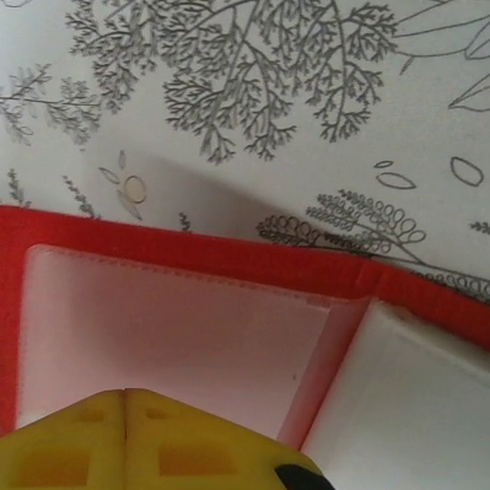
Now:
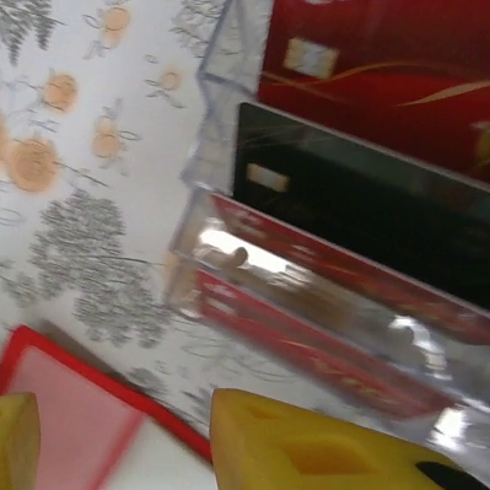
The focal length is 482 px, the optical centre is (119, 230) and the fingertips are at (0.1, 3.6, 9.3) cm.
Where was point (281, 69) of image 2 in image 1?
out of view
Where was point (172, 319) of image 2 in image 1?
[399, 36]
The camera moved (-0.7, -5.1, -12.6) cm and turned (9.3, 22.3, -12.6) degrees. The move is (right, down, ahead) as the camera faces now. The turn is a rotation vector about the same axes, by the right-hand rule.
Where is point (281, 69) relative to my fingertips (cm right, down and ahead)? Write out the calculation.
Same point in image 1: out of view, so can't triangulate
Depth ~ 11.7 cm
Right of the camera = (x - centre x) * depth / focal length = (281 - 119) * 11.7 / 482 = 3.9 cm
Down from the camera = (y - centre y) * depth / focal length = (69 - 230) * 11.7 / 482 = -3.9 cm
From the fingertips = (right, down, depth) - fingertips = (3.9, -3.9, 11.7) - (0.1, 3.6, 9.3) = (3.8, -7.5, 2.4) cm
Between the fingers? no
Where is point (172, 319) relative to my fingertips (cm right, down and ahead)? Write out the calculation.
Same point in image 1: (399, 36)
Lens distortion: small
With the camera's turn undone = (399, 36) rotated by (-9.3, -22.3, 12.6) degrees = (201, 177)
Shift in y = 177 - 319 = -142 px
Pixels from centre = 177 - 230 = -53 px
Depth = (focal length * move down - pixels from centre * move ahead) / shift = (482 * (-5.1) - (-53) * (-12.6)) / (-142) = (-2458.2 - 667.8) / (-142) = -3126 / (-142) = 22.0 cm
Right of the camera = (x - centre x) * depth / focal length = (172 - 119) * 22.0 / 482 = 2.4 cm
Down from the camera = (y - centre y) * depth / focal length = (319 - 230) * 22.0 / 482 = 4.1 cm
From the fingertips = (right, down, depth) - fingertips = (2.4, 4.1, 22.0) - (0.1, 3.6, 9.3) = (2.3, 0.5, 12.7) cm
Between the fingers? no
